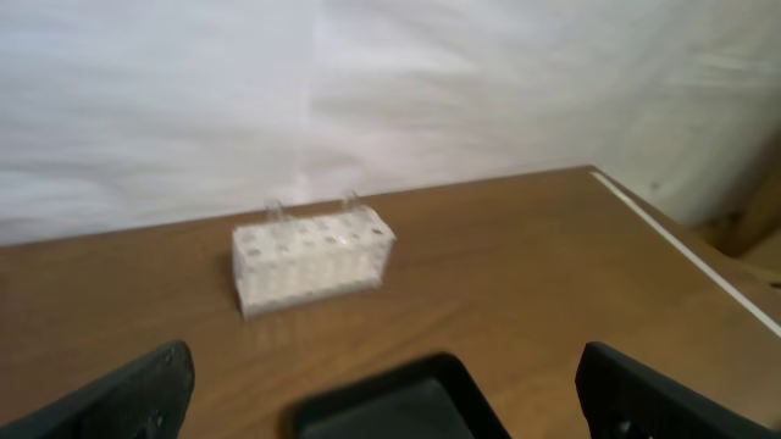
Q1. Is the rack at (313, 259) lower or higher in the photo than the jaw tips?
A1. Higher.

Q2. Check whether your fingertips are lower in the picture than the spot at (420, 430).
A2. No.

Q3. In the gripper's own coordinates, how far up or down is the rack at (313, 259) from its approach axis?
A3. Down by 16.8 cm.

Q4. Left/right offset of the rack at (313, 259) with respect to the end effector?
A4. Left by 9.9 cm.

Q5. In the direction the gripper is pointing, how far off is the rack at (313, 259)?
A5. Approximately 30.9 cm.

